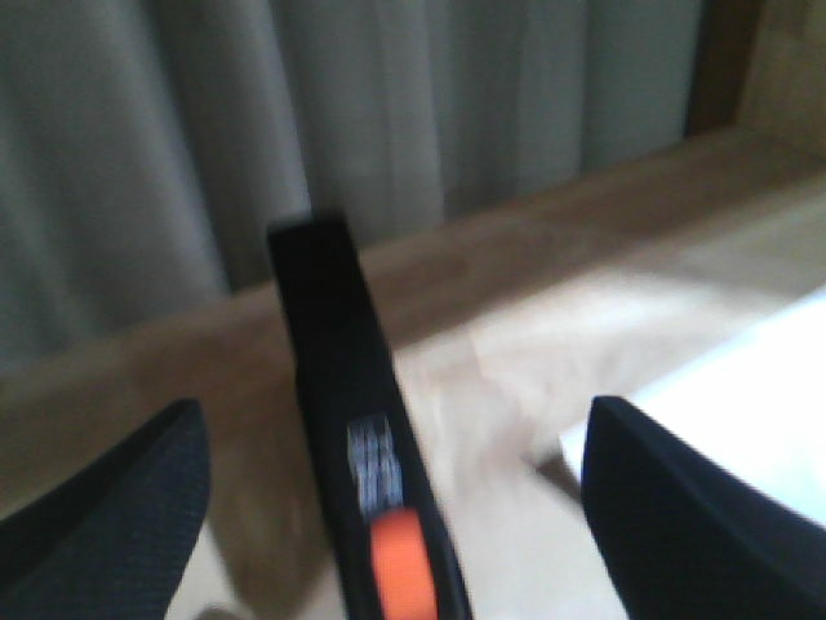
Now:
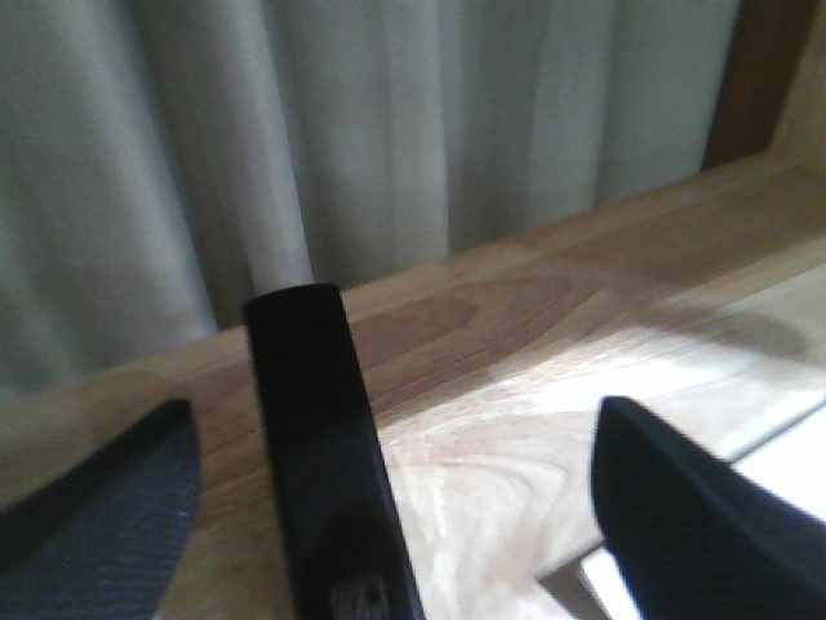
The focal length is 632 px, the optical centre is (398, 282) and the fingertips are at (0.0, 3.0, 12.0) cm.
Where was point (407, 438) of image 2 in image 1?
[409, 364]
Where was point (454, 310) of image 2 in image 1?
[449, 265]
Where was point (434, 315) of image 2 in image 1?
[430, 270]
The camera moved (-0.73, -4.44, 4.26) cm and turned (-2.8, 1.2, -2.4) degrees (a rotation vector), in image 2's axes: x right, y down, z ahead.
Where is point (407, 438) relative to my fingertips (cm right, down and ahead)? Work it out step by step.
In image 1: (409, 364)
Lens distortion: small
Corrected for the turn = (409, 364) rotated by (2.8, -1.2, 2.4) degrees = (393, 333)
Disparity in y = 333 − 438 = -105 px
Pixels from centre = 333 − 282 = 51 px
Depth = (focal length × move down − pixels from centre × move ahead) ÷ disparity = (632 × (-4.44) − 51 × 4.26) ÷ (-105) = (-2806.08 − 217.26) ÷ (-105) = -3023.34 ÷ (-105) = 28.8 cm
Right of the camera = (x − centre x) × depth ÷ focal length = (407 − 398) × 28.8 ÷ 632 = 0.4 cm
Down from the camera = (y − centre y) × depth ÷ focal length = (438 − 282) × 28.8 ÷ 632 = 7.1 cm
Offset = (right, down, depth) − fingertips = (0.4, 7.1, 28.8) − (0.0, 3.0, 12.0) = (0.4, 4.1, 16.8) cm
Between the fingers? no
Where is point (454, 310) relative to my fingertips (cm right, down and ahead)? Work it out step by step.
In image 1: (449, 265)
Lens distortion: small
Corrected for the turn = (449, 265) rotated by (2.8, -1.2, 2.4) degrees = (437, 236)
Disparity in y = 236 − 310 = -74 px
Pixels from centre = 236 − 282 = -46 px
Depth = (focal length × move down − pixels from centre × move ahead) ÷ disparity = (632 × (-4.44) − (-46) × 4.26) ÷ (-74) = (-2806.08 − (-195.96)) ÷ (-74) = -2610.12 ÷ (-74) = 35.3 cm
Right of the camera = (x − centre x) × depth ÷ focal length = (454 − 398) × 35.3 ÷ 632 = 3.1 cm
Down from the camera = (y − centre y) × depth ÷ focal length = (310 − 282) × 35.3 ÷ 632 = 1.6 cm
Offset = (right, down, depth) − fingertips = (3.1, 1.6, 35.3) − (0.0, 3.0, 12.0) = (3.1, -1.4, 23.3) cm
Between the fingers? no
